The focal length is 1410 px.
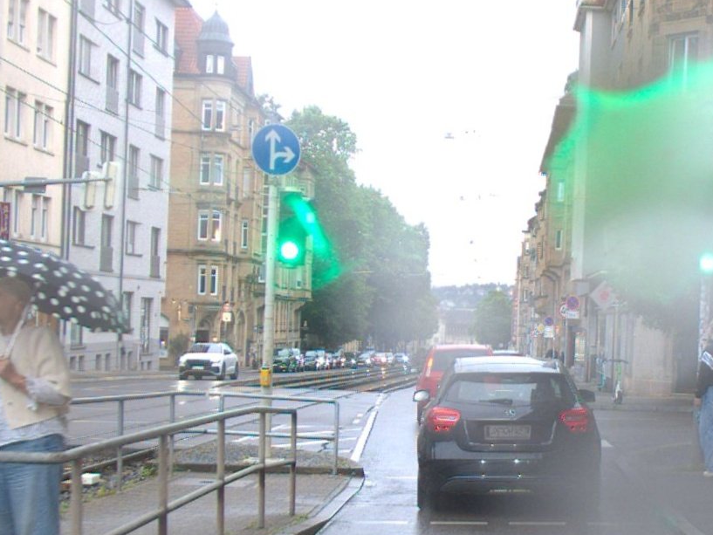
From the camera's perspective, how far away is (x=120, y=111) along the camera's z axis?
69.8 meters

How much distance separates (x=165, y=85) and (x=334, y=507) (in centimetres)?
6706

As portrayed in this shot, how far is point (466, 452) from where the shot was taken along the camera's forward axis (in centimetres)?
1276

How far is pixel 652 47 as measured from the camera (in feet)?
143

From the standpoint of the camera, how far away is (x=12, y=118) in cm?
5604

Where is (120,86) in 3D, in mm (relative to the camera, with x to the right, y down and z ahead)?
(-11124, -8147, 69809)

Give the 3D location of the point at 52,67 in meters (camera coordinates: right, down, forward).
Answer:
(-12.25, -7.72, 60.11)

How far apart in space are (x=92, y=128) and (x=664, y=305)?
35.8 metres

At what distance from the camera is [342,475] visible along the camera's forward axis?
16446 mm

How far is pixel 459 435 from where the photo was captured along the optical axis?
1274 cm

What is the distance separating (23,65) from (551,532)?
157 feet

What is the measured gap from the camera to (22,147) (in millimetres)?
56614

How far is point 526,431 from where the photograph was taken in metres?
12.6

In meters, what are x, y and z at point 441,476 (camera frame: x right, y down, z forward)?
(0.76, 1.79, 12.68)

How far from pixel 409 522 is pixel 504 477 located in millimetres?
942

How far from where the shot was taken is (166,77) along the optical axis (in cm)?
7886

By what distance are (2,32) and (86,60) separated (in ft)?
35.6
